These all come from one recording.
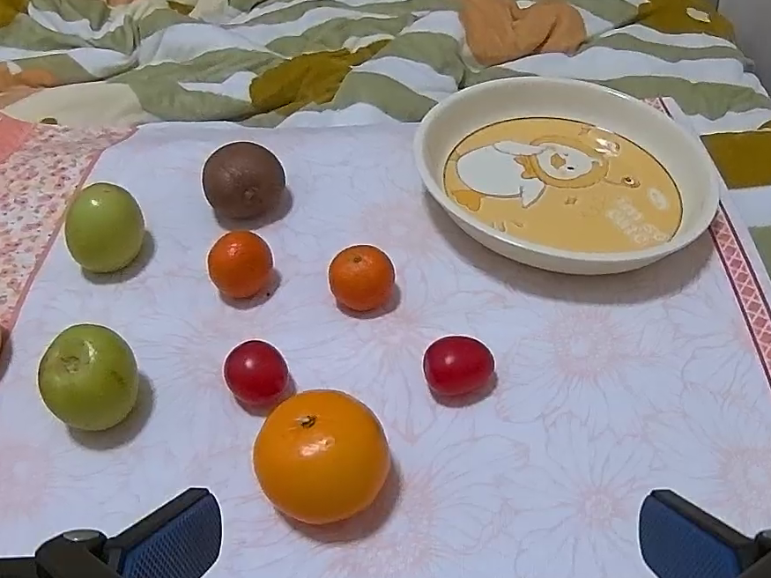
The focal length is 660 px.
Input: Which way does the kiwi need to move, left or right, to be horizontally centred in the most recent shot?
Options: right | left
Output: right
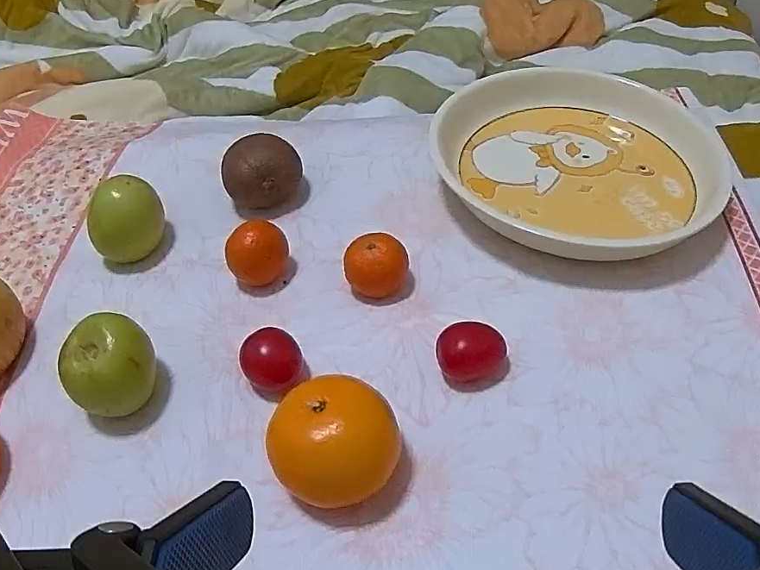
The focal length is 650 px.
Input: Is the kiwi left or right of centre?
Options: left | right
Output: left
